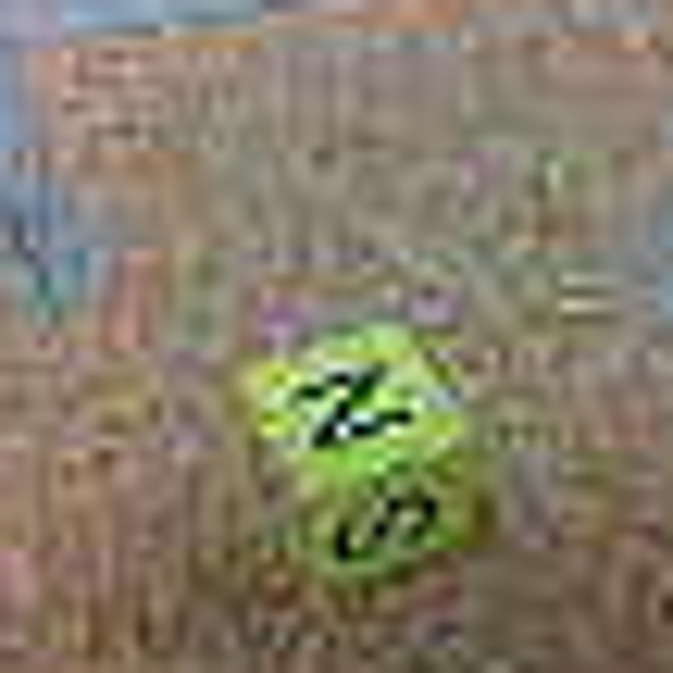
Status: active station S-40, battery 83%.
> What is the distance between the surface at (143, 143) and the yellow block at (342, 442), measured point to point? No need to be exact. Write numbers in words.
Sixteen centimetres.
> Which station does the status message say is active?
Station S-40
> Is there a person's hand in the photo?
No, there is no person's hand in view.
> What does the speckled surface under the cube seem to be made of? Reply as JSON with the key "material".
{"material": "cork or particleboard"}
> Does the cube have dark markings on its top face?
Yes, it does.
